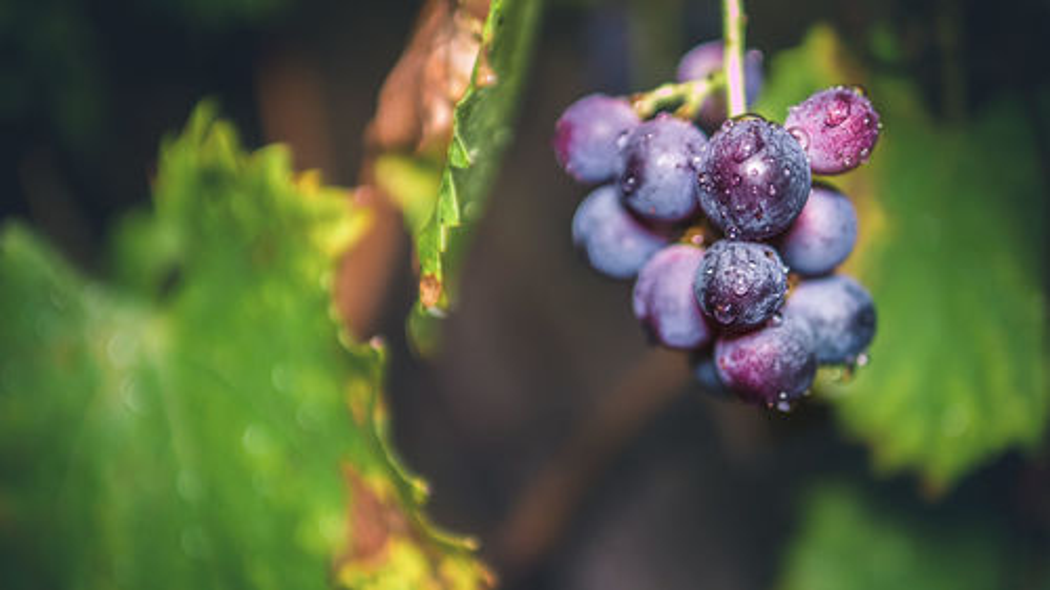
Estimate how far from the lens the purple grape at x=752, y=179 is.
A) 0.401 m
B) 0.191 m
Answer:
B
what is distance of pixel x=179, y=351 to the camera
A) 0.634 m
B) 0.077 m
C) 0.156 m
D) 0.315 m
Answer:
D
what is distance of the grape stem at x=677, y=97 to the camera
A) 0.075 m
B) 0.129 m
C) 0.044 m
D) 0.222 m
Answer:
D
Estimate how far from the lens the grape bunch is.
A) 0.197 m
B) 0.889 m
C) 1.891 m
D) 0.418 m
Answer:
A
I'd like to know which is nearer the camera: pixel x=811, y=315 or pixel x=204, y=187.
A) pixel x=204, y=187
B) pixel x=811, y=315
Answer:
B
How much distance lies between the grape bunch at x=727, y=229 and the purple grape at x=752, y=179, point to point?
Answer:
0.009 m
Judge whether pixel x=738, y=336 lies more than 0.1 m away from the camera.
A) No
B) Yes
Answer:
B
